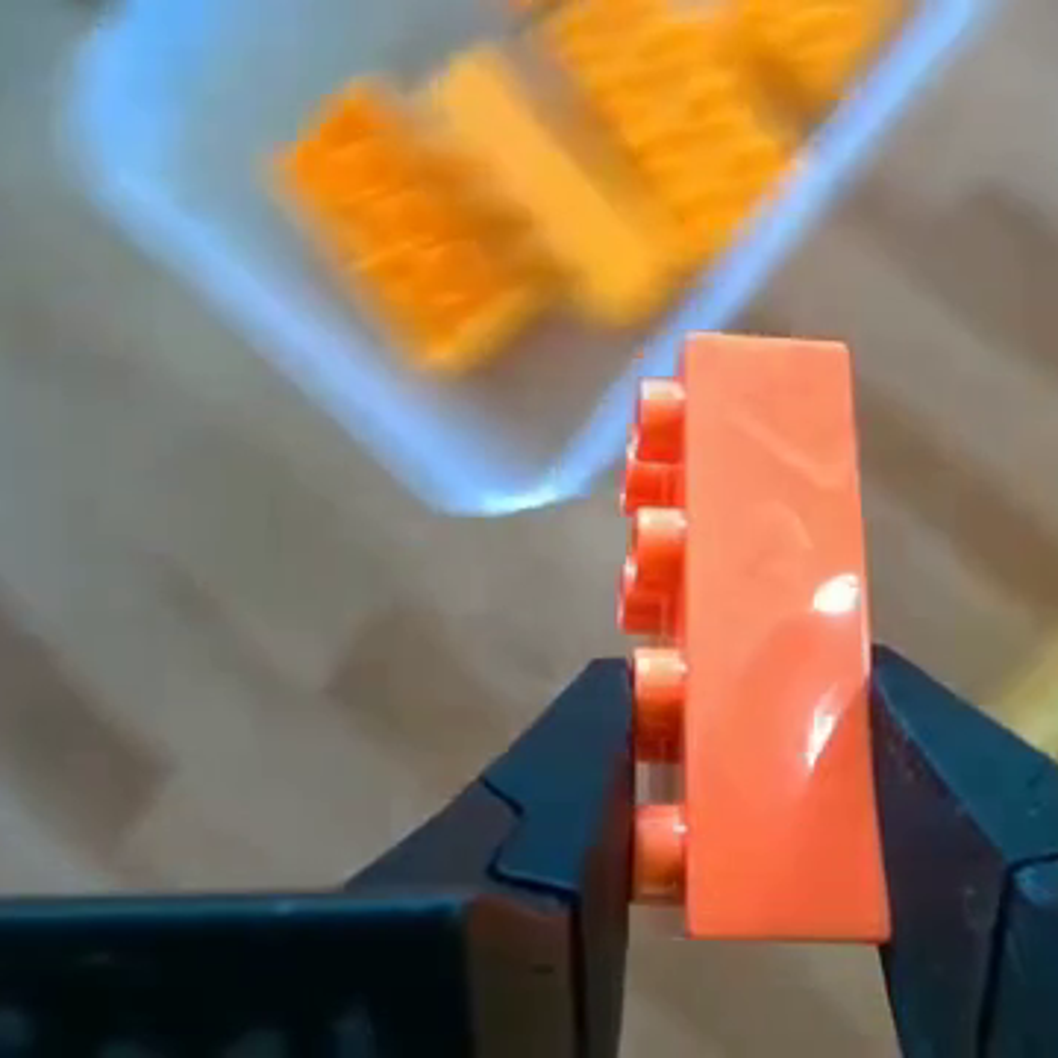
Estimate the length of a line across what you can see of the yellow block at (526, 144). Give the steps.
Actual size ~ 6.8 cm
Endpoints: (457, 56), (653, 306)
Apparent size = sqrt((653 - 457)**2 + (306 - 56)**2) = 318 px
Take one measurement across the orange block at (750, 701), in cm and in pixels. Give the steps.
Actual size ~ 6.2 cm
Endpoints: (726, 337), (766, 938)
Apparent size = sqrt((766 - 726)**2 + (938 - 337)**2) = 602 px
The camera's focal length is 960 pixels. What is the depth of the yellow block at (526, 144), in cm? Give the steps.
Depth = focal length * actual size / apparent size = 960 * 6.8 / 318 = 20.5 cm
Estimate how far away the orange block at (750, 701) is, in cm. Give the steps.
Depth = focal length * actual size / apparent size = 960 * 6.2 / 602 = 9.9 cm
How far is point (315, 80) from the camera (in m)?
0.248
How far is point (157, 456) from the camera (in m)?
0.261
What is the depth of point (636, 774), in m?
0.092
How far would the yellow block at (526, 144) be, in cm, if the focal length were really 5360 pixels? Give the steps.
Depth = focal length * actual size / apparent size = 5360 * 6.8 / 318 = 114.6 cm
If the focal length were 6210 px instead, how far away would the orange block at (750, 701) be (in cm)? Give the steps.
Depth = focal length * actual size / apparent size = 6210 * 6.2 / 602 = 64.0 cm
